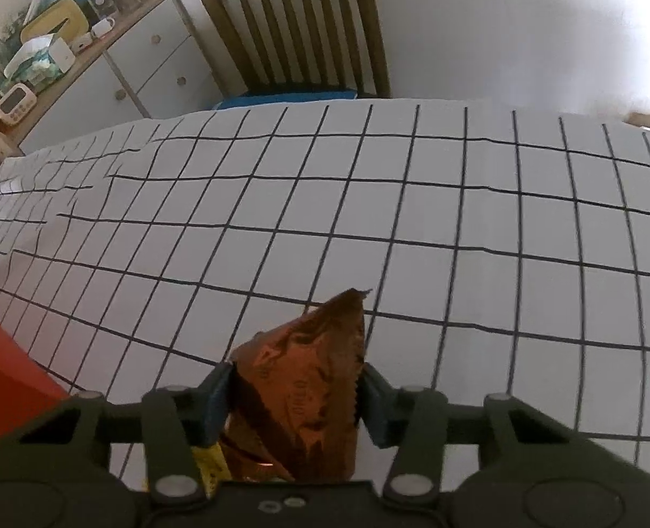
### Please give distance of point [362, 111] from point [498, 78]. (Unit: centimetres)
approx. 74.1 cm

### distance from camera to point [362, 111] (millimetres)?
approx. 299 mm

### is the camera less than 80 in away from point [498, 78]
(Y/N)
Y

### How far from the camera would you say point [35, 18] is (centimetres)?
approx. 57.5 cm

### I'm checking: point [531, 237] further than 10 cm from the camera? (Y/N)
Y

